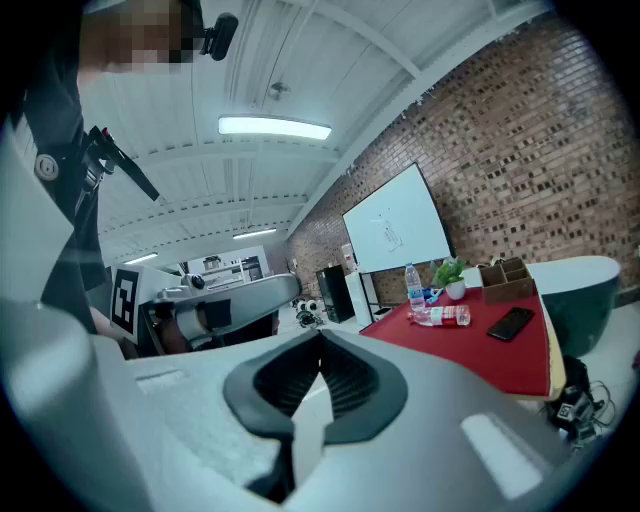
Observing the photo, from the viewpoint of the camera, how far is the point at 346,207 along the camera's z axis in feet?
8.381

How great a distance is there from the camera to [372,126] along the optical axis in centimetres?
166.7

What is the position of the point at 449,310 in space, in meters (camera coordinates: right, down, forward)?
(0.433, 0.189, 0.402)

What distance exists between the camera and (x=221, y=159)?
1777mm

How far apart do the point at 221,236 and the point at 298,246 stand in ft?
8.007

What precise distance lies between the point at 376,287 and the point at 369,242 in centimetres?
88.5

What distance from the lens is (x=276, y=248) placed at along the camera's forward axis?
5448 mm

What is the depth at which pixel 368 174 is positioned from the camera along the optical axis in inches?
78.18

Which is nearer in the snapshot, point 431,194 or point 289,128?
point 431,194

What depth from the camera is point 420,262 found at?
1342 mm

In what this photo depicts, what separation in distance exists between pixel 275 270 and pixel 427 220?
16.251ft

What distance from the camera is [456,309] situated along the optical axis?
0.385 metres

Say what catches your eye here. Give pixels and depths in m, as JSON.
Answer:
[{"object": "fallen bottle", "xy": [442, 317], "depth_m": 0.411}]

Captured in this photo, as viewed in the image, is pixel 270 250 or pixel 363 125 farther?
pixel 270 250

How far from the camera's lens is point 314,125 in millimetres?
1350

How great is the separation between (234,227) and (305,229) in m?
2.179

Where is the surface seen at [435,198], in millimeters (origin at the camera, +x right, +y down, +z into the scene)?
(1203, -591, 1313)

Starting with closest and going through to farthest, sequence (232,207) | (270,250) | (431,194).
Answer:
(431,194)
(232,207)
(270,250)
